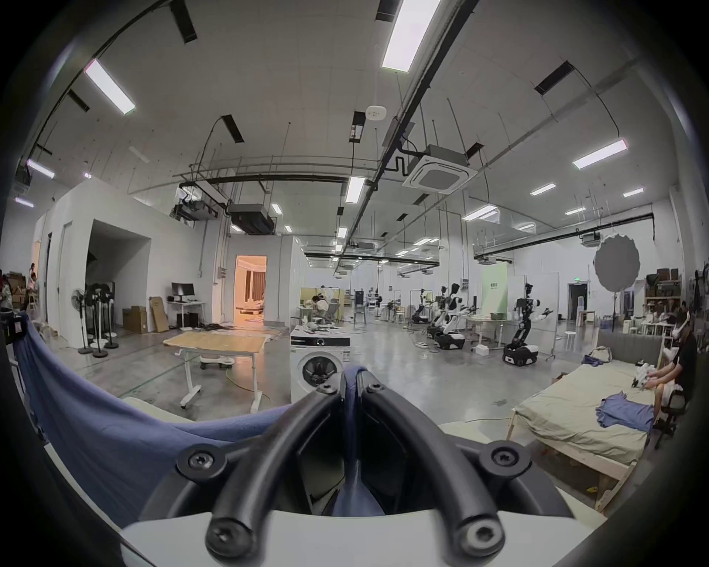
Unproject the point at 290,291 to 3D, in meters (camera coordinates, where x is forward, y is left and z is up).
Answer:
(6.893, 2.167, -0.233)

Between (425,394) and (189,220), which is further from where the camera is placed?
(189,220)

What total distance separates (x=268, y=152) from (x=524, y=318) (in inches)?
300.94

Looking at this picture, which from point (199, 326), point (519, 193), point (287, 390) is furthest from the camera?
point (519, 193)

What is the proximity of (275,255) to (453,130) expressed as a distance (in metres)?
6.475

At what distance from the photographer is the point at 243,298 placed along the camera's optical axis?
6.654m

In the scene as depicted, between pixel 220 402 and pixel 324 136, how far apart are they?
5982 millimetres

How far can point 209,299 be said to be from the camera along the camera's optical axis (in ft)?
18.096

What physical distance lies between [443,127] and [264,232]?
617.5 cm

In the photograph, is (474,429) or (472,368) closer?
(474,429)

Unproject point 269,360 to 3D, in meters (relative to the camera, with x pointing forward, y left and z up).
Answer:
(3.500, 1.579, -1.404)

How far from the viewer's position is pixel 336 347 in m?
1.952

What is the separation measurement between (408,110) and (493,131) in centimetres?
343.5

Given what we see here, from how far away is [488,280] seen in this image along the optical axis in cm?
494.4

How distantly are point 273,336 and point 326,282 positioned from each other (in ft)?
12.801

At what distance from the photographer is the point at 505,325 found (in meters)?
4.160

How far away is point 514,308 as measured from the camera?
3463mm

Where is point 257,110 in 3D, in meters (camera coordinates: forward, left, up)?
(3.443, 2.272, 4.057)

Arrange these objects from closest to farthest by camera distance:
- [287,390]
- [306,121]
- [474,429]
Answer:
[474,429], [287,390], [306,121]

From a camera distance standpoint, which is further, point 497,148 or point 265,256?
point 265,256

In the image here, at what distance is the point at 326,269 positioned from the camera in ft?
29.182

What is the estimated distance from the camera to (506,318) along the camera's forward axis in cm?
406.9

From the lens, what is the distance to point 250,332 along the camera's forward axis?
17.791 feet
